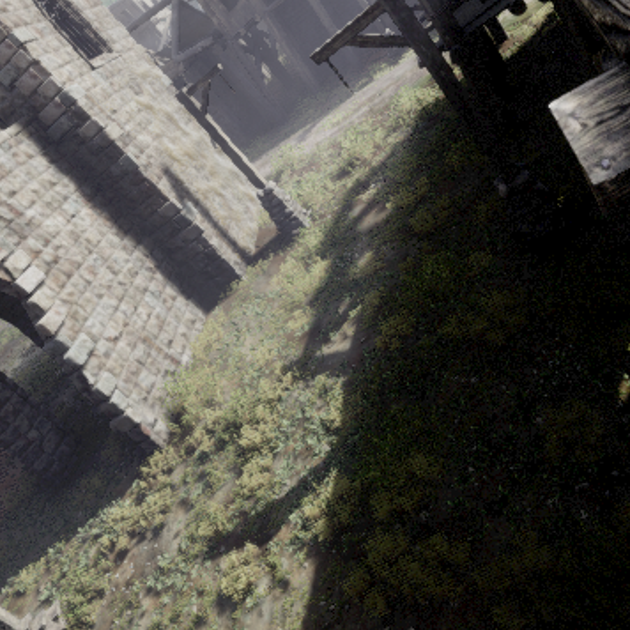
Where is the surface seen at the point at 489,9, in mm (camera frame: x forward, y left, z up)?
(11209, -3627, 6393)

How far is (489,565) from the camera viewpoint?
623 cm

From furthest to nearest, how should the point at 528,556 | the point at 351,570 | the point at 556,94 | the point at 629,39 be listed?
the point at 556,94 > the point at 351,570 > the point at 528,556 > the point at 629,39

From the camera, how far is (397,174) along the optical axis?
15095mm

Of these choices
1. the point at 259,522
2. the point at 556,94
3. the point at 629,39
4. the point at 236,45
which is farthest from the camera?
the point at 236,45

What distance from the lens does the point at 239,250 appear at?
16.6m

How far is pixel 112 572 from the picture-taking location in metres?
10.7

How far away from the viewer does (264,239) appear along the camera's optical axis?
17.5 metres

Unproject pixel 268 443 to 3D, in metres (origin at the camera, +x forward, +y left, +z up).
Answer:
(10.58, 0.88, -2.22)

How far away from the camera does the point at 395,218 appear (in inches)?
533

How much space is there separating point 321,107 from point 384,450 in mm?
21897

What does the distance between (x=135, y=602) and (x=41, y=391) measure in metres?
10.7

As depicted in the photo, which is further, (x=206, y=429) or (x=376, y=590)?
(x=206, y=429)

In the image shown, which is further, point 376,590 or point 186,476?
point 186,476

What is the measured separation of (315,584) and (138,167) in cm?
1059

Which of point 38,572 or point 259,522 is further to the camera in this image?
point 38,572

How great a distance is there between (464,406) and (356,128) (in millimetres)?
14368

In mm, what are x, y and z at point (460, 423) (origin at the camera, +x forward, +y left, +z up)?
(8028, -1935, -1394)

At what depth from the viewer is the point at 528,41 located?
16239mm

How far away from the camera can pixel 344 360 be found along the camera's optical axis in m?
10.8

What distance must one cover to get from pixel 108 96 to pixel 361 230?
7805mm

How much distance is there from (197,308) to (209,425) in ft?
14.9

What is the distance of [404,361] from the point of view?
9715mm
